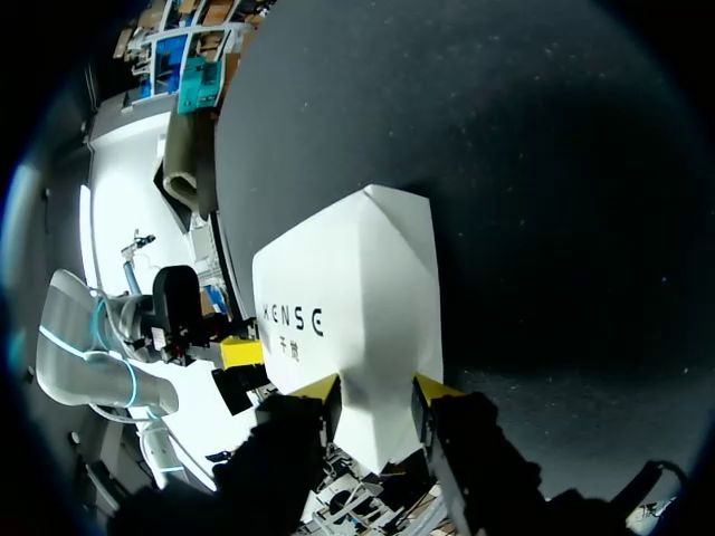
pixel (x=339, y=93)-the box at (x=345, y=290) closer to camera: The box at (x=345, y=290)
3D dist pixel (x=401, y=361) to the box at (x=345, y=290): 4.1 cm
more remote of pixel (x=383, y=106) and pixel (x=316, y=202): Pixel (x=316, y=202)
depth to pixel (x=401, y=361): 10.4 cm
further back: pixel (x=194, y=229) or pixel (x=480, y=261): Pixel (x=194, y=229)
